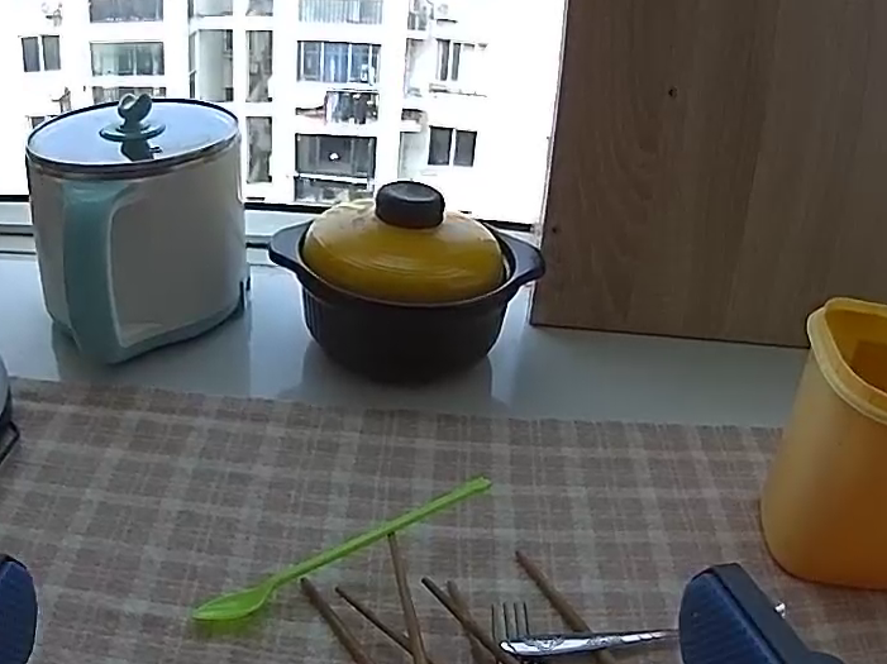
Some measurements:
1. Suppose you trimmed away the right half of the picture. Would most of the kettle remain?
yes
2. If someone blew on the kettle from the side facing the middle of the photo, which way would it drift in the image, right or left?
left
